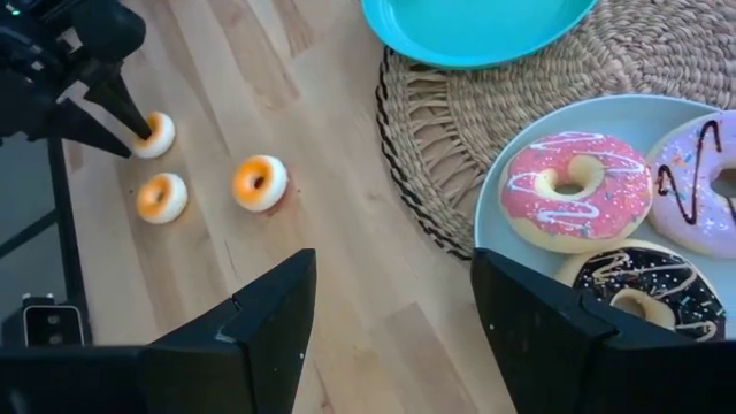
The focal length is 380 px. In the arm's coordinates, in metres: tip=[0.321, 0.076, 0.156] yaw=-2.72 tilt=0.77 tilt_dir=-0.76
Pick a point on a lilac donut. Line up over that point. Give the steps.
Lilac donut: pixel (694, 213)
Going straight down, the gripper lands at: (463, 308)
Error right in the image ≈ 0.130 m
Error up in the image ≈ 0.046 m
Image right, in the arm's axes = (cos(yaw), sin(yaw)) = (cos(-2.72), sin(-2.72)) = (-0.912, -0.409)
Image up, in the arm's axes = (-sin(yaw), cos(yaw)) = (0.409, -0.912)
Move = error right × image right + error up × image up = 0.130 × (-0.912, -0.409) + 0.046 × (0.409, -0.912) = (-0.100, -0.095) m
Target = tip + move = (0.321, 0.076) + (-0.100, -0.095) = (0.221, -0.019) m
Distance to move = √((-0.100)² + (-0.095)²) = 0.138 m
Lined up before moving (within 0.02 m)? 0.138 ≥ 0.02, so no
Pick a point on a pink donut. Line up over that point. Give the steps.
Pink donut: pixel (570, 223)
Going straight down, the gripper lands at: (463, 308)
Error right in the image ≈ 0.066 m
Error up in the image ≈ 0.039 m
Image right, in the arm's axes = (cos(yaw), sin(yaw)) = (cos(-2.72), sin(-2.72)) = (-0.912, -0.409)
Image up, in the arm's axes = (-sin(yaw), cos(yaw)) = (0.409, -0.912)
Move = error right × image right + error up × image up = 0.066 × (-0.912, -0.409) + 0.039 × (0.409, -0.912) = (-0.044, -0.063) m
Target = tip + move = (0.321, 0.076) + (-0.044, -0.063) = (0.277, 0.013) m
Distance to move = √((-0.044)² + (-0.063)²) = 0.077 m
Lined up before moving (within 0.02 m)? 0.077 ≥ 0.02, so no
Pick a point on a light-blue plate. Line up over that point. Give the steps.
Light-blue plate: pixel (635, 116)
Going straight down, the gripper lands at: (463, 308)
Error right in the image ≈ 0.122 m
Error up in the image ≈ 0.118 m
Image right, in the arm's axes = (cos(yaw), sin(yaw)) = (cos(-2.72), sin(-2.72)) = (-0.912, -0.409)
Image up, in the arm's axes = (-sin(yaw), cos(yaw)) = (0.409, -0.912)
Move = error right × image right + error up × image up = 0.122 × (-0.912, -0.409) + 0.118 × (0.409, -0.912) = (-0.063, -0.158) m
Target = tip + move = (0.321, 0.076) + (-0.063, -0.158) = (0.258, -0.082) m
Distance to move = √((-0.063)² + (-0.158)²) = 0.170 m
Lined up before moving (within 0.02 m)? 0.170 ≥ 0.02, so no
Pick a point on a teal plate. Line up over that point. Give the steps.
Teal plate: pixel (453, 33)
Going straight down, the gripper lands at: (463, 308)
Error right in the image ≈ 0.010 m (as if seen from straight overhead; perspective puts the point's pixel left of the landing spot)
Error up in the image ≈ 0.226 m
Image right, in the arm's axes = (cos(yaw), sin(yaw)) = (cos(-2.72), sin(-2.72)) = (-0.912, -0.409)
Image up, in the arm's axes = (-sin(yaw), cos(yaw)) = (0.409, -0.912)
Move = error right × image right + error up × image up = 0.010 × (-0.912, -0.409) + 0.226 × (0.409, -0.912) = (0.083, -0.210) m
Target = tip + move = (0.321, 0.076) + (0.083, -0.210) = (0.404, -0.134) m
Distance to move = √(0.083² + (-0.210)²) = 0.226 m
Lined up before moving (within 0.02 m)? 0.226 ≥ 0.02, so no
